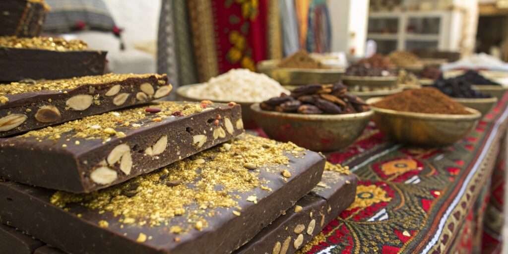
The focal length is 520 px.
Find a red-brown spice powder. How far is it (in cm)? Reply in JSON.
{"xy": [422, 102], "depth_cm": 73.8}
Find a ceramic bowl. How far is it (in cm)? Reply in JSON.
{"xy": [312, 128], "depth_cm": 63.4}
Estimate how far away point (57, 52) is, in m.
0.56
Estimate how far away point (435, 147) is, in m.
0.75
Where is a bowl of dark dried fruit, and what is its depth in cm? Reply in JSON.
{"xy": [314, 117], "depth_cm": 62.5}
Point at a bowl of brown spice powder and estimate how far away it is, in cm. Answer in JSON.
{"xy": [423, 118], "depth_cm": 70.5}
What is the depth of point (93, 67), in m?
0.59
